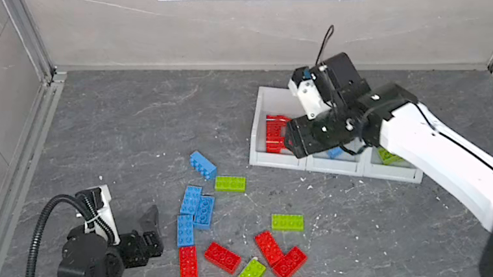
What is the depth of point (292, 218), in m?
0.956
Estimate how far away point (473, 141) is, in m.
1.096
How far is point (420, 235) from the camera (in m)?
0.944
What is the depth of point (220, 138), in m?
1.093
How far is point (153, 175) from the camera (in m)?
1.031
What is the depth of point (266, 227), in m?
0.952
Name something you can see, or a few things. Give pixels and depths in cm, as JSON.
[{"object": "red lego brick upright", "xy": [189, 258], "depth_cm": 89.4}, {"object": "blue lego brick", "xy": [186, 221], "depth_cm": 93.9}, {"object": "red lego brick small", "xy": [225, 259], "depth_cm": 89.1}, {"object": "blue lego brick", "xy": [205, 167], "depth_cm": 101.1}, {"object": "red lego brick", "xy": [289, 263], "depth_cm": 88.7}, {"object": "red lego brick", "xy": [266, 242], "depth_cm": 91.1}]
